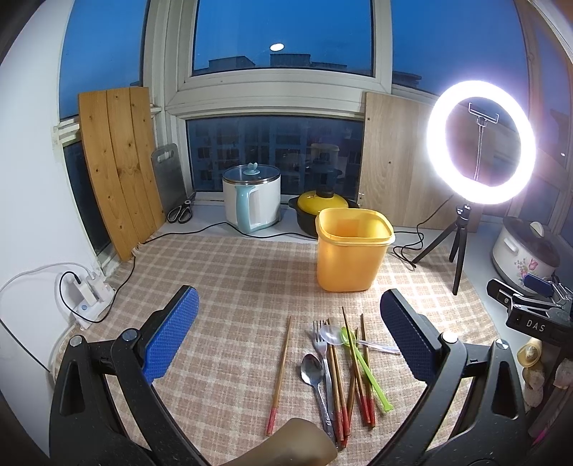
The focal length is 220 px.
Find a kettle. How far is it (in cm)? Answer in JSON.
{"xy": [253, 201], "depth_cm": 56.7}
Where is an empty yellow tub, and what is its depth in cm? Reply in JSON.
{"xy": [351, 247], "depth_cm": 36.1}
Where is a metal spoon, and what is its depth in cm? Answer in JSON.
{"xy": [312, 369], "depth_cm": 28.2}
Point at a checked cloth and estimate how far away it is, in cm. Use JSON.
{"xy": [233, 287], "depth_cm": 43.8}
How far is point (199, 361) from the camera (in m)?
0.288
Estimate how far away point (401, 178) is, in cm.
60.9
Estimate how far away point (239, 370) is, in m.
0.282
